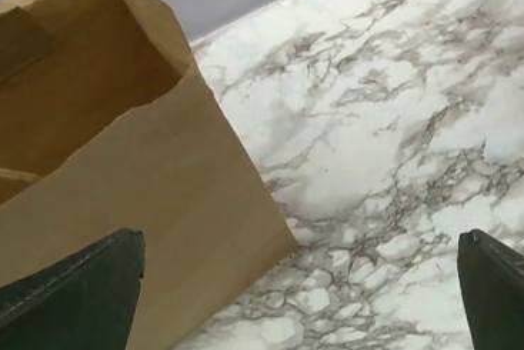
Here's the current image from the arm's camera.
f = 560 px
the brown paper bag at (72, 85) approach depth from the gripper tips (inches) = 7.6
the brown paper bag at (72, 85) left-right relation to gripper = left
